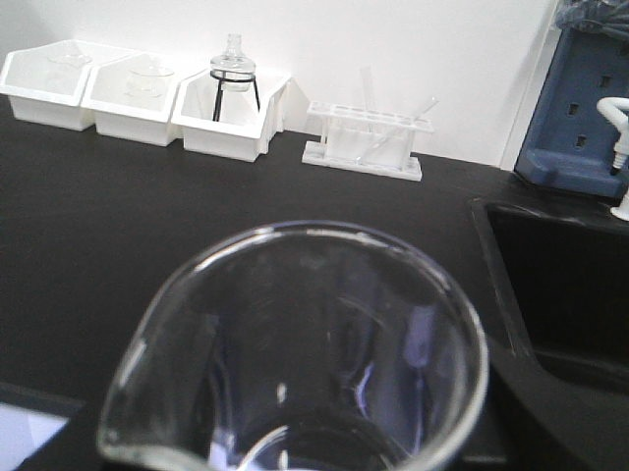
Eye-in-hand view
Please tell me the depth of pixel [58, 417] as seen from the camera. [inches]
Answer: 15.5
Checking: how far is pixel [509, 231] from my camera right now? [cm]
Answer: 83.1
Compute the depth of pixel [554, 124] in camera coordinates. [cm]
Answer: 91.9
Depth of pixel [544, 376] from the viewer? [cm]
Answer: 9.3
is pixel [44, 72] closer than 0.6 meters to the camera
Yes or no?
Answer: No
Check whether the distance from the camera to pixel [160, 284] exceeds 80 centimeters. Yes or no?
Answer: No
